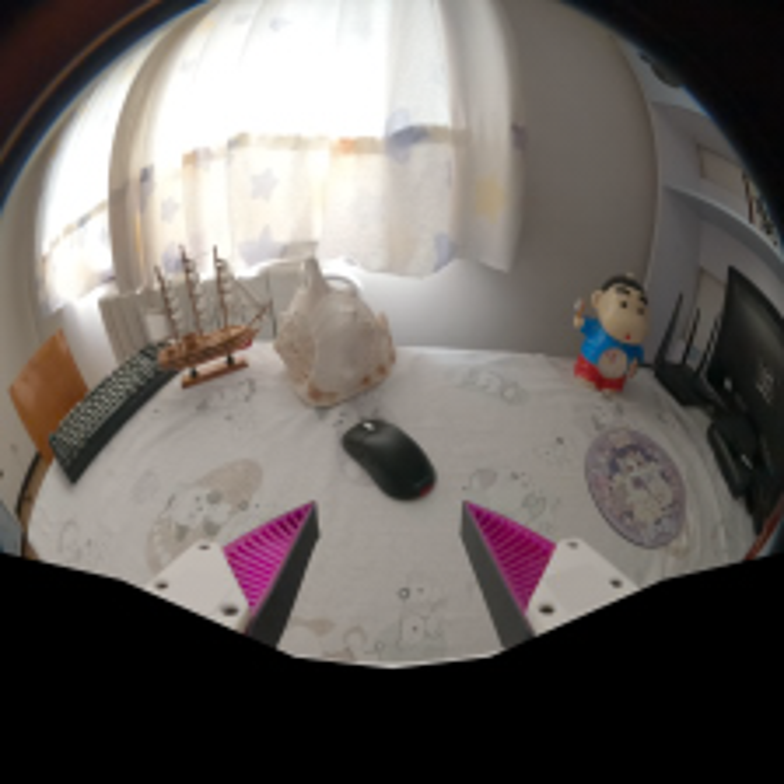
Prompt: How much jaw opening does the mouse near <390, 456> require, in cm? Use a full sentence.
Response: A grasp on the mouse near <390, 456> requires a jaw opening of about 6.1 cm.

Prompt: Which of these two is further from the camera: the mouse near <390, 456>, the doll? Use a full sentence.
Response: Comparing how far the mouse near <390, 456> and the doll are from the camera, the farther is the doll.

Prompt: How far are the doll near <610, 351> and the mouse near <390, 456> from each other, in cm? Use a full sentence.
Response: The direct distance between the doll near <610, 351> and the mouse near <390, 456> works out to 43.5 cm.

